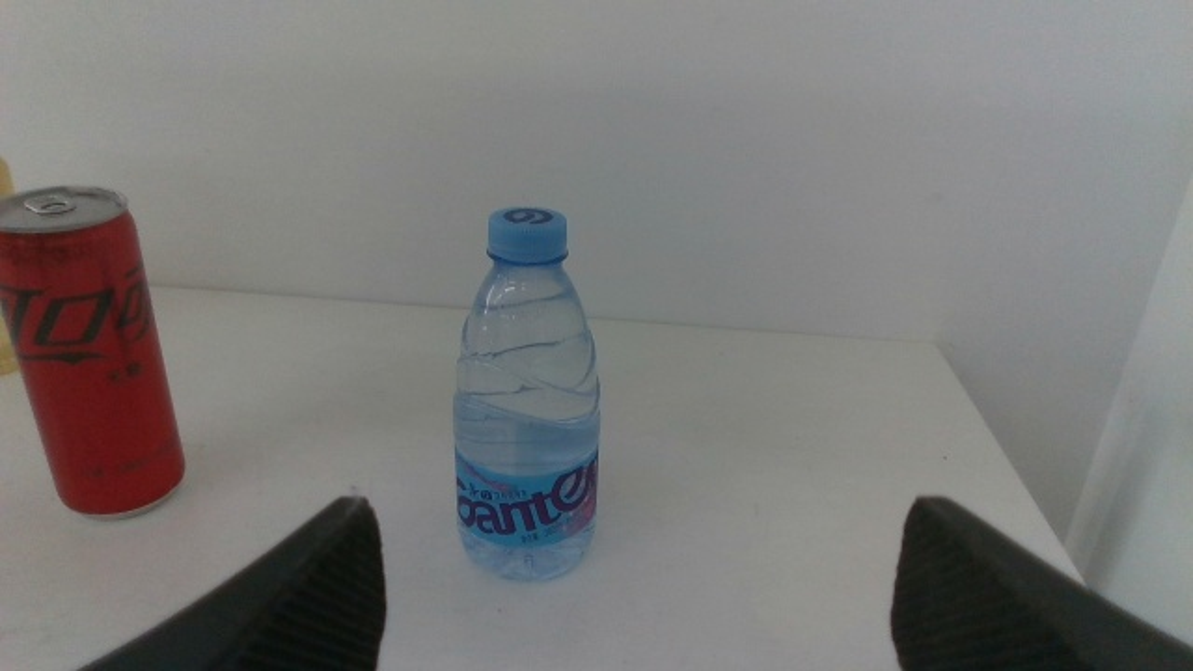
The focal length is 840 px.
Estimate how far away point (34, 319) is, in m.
0.35
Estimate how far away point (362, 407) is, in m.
0.51
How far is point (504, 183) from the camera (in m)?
0.62
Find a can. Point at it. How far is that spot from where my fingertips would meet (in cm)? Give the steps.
Where the fingertips would meet: pixel (643, 558), depth: about 11.9 cm
Can: pixel (86, 355), depth: about 36.8 cm
Ahead = object depth - fingertip depth = 36.8 - 11.9 = 24.9 cm
Right of the fingertips: about -22.8 cm
Down from the fingertips: about -2.2 cm
Straight-line distance = sqrt(ahead^2 + right^2 + down^2) = sqrt(24.9^2 + (-22.8)^2 + (-2.2)^2) = 33.8 cm
